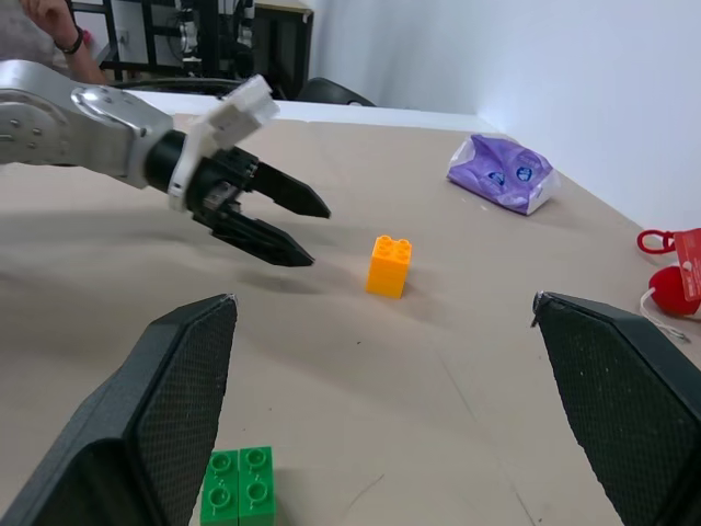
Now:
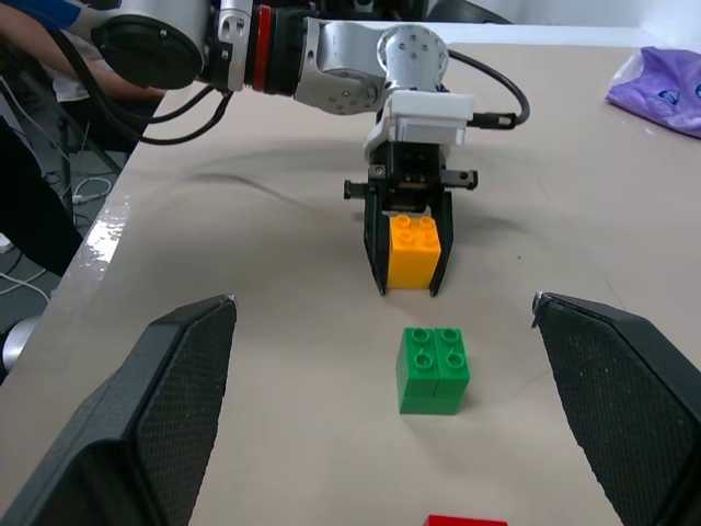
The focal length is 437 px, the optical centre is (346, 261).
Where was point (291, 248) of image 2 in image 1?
[99, 352]
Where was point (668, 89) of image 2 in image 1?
[495, 171]
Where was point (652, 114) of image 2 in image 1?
[485, 192]
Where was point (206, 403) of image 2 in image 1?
on the gripper
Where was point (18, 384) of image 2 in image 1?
out of view
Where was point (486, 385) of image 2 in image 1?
[312, 505]
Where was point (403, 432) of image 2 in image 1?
out of view
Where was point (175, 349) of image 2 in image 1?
on the gripper
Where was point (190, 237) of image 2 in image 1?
out of view
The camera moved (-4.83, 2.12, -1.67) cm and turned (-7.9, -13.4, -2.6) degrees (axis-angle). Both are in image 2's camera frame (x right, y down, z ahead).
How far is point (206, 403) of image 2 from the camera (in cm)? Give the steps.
Same point in image 1: it moves with the camera, so can't triangulate
Depth ~ 8.0 cm
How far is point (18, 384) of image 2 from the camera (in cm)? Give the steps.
Same point in image 1: out of view, so can't triangulate
Depth ~ 23.3 cm
